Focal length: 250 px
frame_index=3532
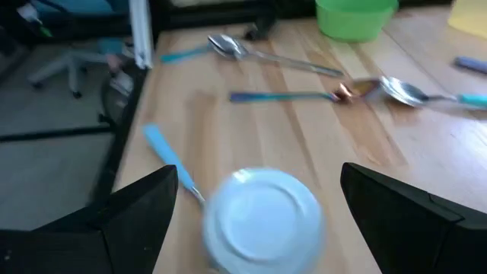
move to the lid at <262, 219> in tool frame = left by 3 millimetres, then down by 5 millimetres, then back by 21 millimetres
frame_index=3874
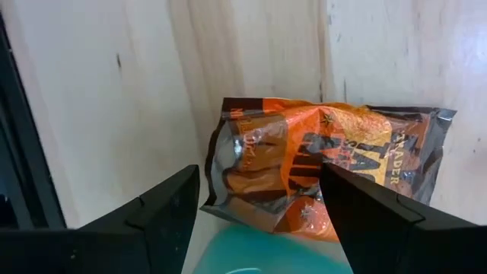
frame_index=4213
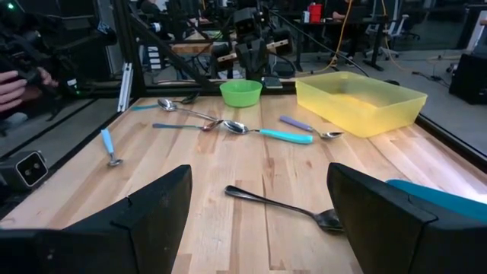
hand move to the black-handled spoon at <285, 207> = right by 49 millimetres, then down by 156 millimetres, then forward by 191 millimetres
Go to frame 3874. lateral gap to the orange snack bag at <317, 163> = right by 23 millimetres
